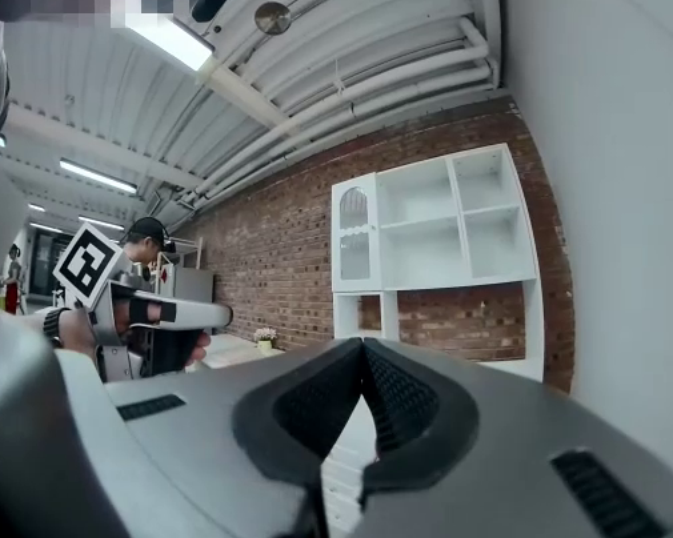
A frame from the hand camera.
Along the viewing direction, how far away is point (x=271, y=201)? [millimeters]
2142
Point (x=488, y=112) is how far from the camera? [millimeters]
930
What distance is point (x=256, y=191) from the camera at? [millimeters]
2373
farther from camera: point (x=505, y=183) or point (x=431, y=128)?
point (x=431, y=128)
